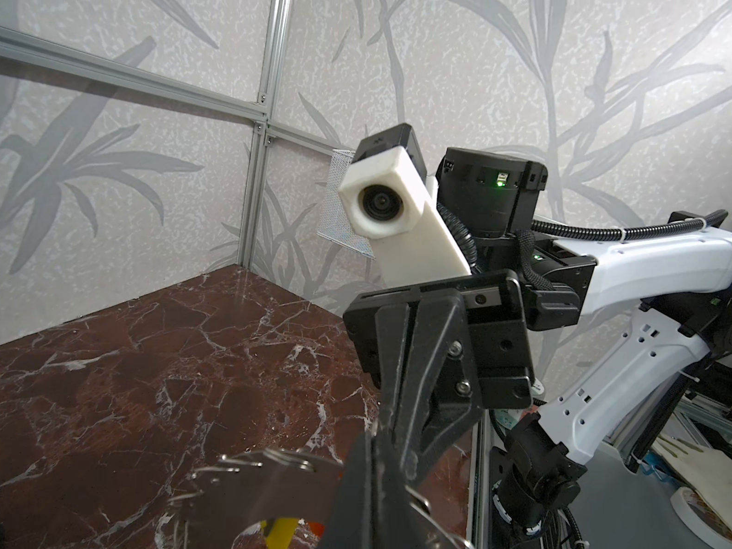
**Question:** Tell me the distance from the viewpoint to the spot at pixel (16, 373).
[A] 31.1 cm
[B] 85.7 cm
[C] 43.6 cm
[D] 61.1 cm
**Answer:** C

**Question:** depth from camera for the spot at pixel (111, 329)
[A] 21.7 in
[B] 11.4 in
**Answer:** A

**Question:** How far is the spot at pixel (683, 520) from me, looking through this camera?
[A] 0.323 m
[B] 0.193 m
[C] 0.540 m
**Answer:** C

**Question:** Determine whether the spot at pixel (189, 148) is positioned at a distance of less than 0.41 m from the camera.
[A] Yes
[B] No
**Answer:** B

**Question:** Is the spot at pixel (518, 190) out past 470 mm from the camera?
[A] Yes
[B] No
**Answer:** B

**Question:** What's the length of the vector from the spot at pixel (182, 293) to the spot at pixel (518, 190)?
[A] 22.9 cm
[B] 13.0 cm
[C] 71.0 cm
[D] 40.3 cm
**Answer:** C

